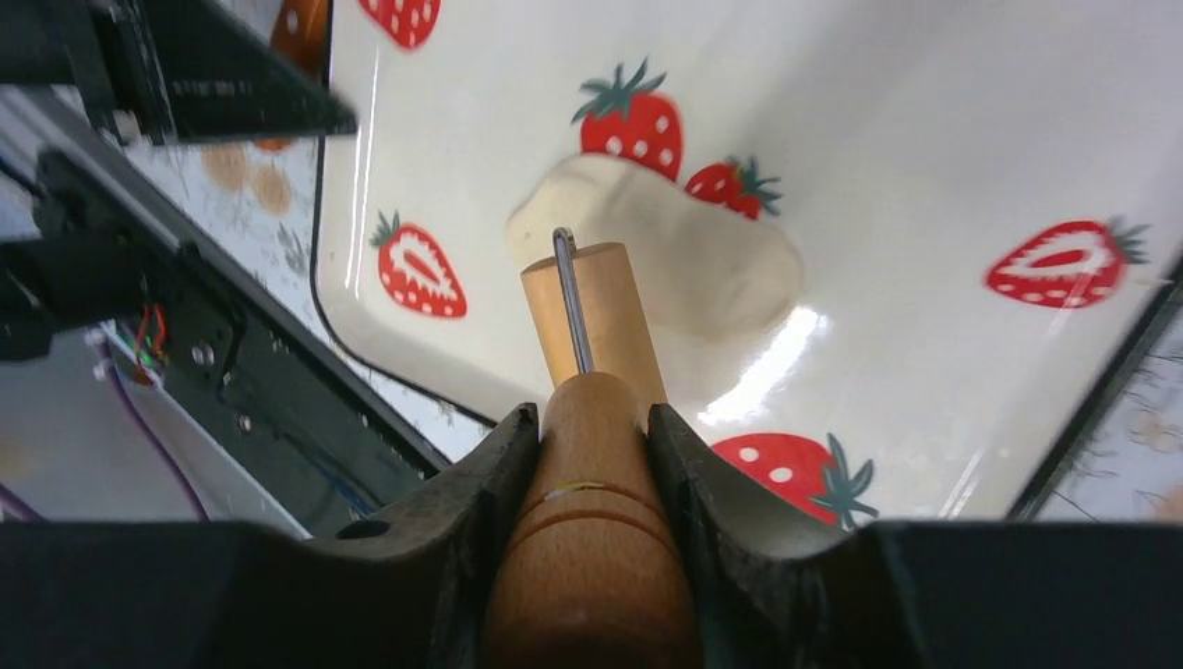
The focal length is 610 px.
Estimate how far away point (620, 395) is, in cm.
14.6
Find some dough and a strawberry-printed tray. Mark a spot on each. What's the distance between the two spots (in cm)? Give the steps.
Dough: at (716, 261), depth ≈ 25.5 cm
Strawberry-printed tray: at (938, 135), depth ≈ 21.1 cm
Gap in the image plane ≈ 8.0 cm
Depth gap = 25.5 − 21.1 = 4.4 cm
Total distance = √(gap in the image plane² + depth gap²) = √(8.0² + 4.4²) = 9.1 cm
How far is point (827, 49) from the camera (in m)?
0.217
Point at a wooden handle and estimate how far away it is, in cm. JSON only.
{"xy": [589, 600], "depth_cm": 7.9}
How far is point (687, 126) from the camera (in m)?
0.244
